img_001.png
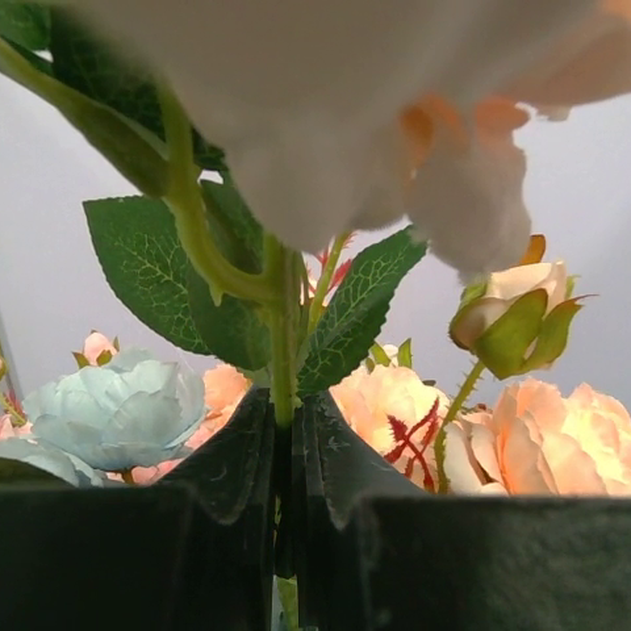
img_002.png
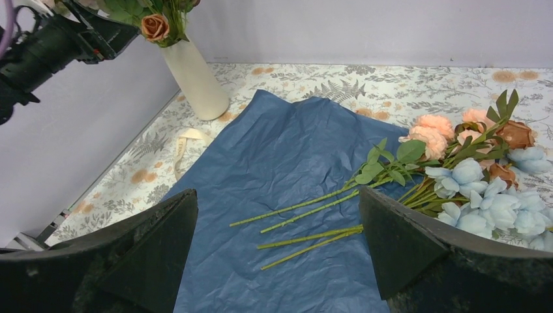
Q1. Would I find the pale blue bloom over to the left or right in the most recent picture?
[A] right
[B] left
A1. A

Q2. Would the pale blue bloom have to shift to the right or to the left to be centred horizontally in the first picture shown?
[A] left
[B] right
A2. B

